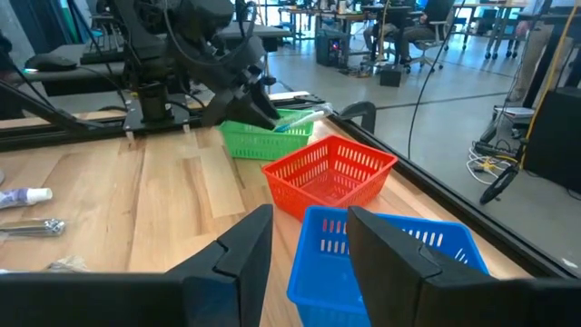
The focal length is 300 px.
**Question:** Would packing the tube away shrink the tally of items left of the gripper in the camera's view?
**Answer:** yes

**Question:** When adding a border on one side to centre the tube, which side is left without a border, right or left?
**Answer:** right

